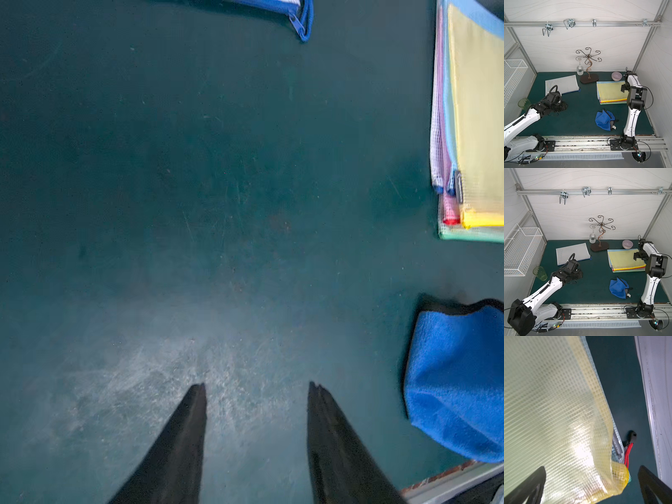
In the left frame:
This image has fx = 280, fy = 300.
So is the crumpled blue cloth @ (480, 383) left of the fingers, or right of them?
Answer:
My answer: right.
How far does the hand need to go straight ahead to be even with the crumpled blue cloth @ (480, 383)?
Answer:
Approximately 0.12 m.
